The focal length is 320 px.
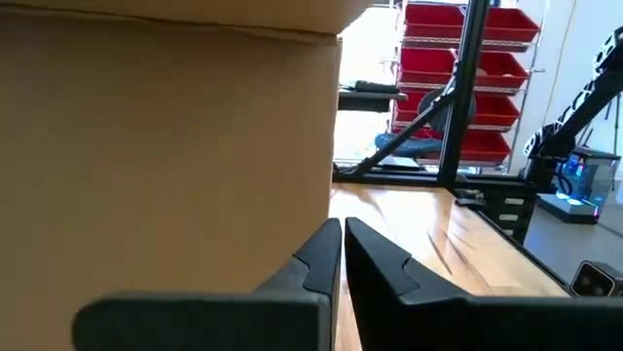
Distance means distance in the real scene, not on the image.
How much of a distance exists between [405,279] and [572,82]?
3.470 meters

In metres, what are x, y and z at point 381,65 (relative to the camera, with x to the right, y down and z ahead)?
(0.492, -0.827, 2.310)

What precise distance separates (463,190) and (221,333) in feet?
2.606

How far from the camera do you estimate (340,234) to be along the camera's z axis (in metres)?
0.091

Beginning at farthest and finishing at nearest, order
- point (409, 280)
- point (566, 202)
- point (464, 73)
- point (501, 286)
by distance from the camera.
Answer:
point (566, 202) → point (464, 73) → point (501, 286) → point (409, 280)

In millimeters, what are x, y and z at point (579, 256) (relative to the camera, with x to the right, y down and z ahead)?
(1436, 423, 1686)

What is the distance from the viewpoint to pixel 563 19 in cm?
254.1

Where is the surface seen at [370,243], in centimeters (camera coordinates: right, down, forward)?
(1.5, 1.7, 8.4)

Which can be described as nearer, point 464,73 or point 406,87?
point 464,73

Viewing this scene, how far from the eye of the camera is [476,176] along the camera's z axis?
0.769 m

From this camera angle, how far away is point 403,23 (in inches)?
81.61

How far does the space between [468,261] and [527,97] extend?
9.334 ft

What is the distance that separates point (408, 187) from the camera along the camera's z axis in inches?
29.08

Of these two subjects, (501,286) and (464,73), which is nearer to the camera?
(501,286)

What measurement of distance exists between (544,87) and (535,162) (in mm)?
2495

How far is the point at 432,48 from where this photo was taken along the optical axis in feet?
6.993

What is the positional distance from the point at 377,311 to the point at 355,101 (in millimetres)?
1192

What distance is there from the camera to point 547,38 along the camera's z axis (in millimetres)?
2578

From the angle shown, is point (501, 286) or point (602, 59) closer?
point (501, 286)

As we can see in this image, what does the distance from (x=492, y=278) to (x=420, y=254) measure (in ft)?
0.310

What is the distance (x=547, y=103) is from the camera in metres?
2.673

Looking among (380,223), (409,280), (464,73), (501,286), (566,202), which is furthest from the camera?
(566,202)

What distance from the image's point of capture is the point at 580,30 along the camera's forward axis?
8.375 feet
